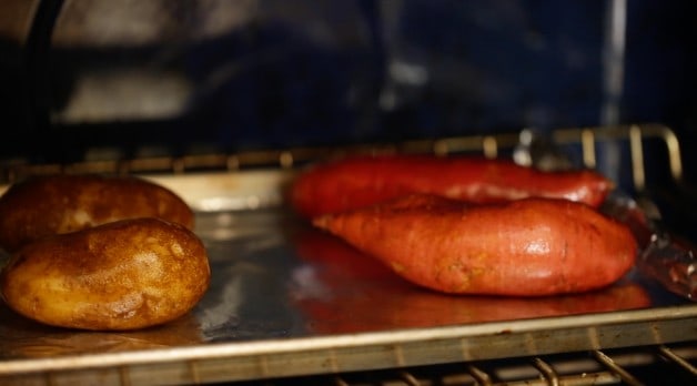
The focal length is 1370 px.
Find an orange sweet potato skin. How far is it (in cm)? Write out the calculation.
Pixel: (491, 243)
Edge pixels: (313, 221), (635, 256)
Size in the image = √((635 - 313)² + (256 - 221)²) = 324 px
Physical size ≈ 17.5 cm
Depth = focal length × physical size / size in the image = 1370 × 17.5 / 324 = 74.0 cm
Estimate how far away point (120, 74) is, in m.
0.94
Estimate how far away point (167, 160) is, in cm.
98.2
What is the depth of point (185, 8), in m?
0.93
